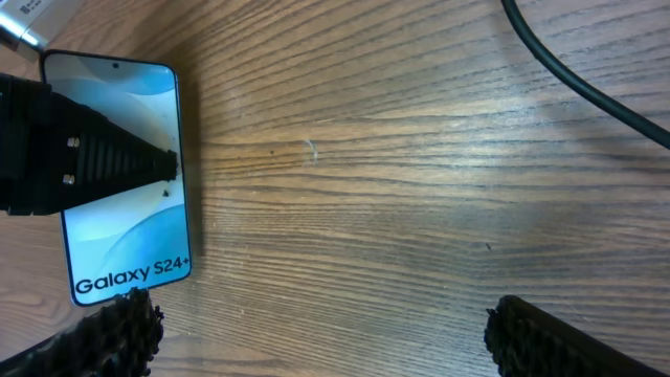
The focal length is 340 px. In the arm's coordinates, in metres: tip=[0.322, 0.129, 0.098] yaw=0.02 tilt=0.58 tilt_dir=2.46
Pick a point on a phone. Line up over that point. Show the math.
Phone: pixel (127, 242)
Spot straight below the gripper: (419, 238)
Gap right in the picture ≈ -0.185 m
Gap up in the picture ≈ -0.012 m
Picture right, in the arm's axes = (cos(yaw), sin(yaw)) = (cos(0.02), sin(0.02)) = (1.000, 0.020)
Picture up, in the arm's axes = (-sin(yaw), cos(yaw)) = (-0.020, 1.000)
Move = gap right × picture right + gap up × picture up = -0.185 × (1.000, 0.020) + (-0.012) × (-0.020, 1.000) = (-0.185, -0.016) m
New position = tip + move = (0.322, 0.129) + (-0.185, -0.016) = (0.137, 0.113) m
Distance to move = √((-0.185)² + (-0.016)²) = 0.186 m
Lined up before the move (within 0.02 m)? 0.186 ≥ 0.02, so no
